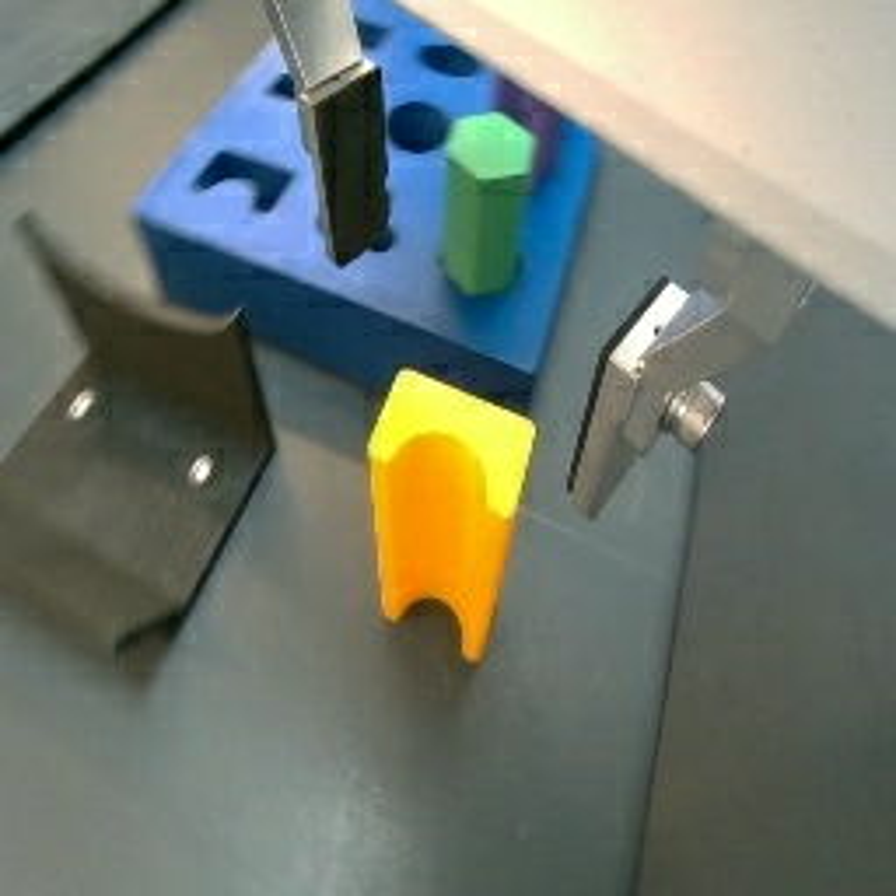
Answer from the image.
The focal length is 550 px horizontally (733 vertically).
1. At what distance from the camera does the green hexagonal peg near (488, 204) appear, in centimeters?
About 24.0 cm
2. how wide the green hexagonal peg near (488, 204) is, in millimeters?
About 35 mm
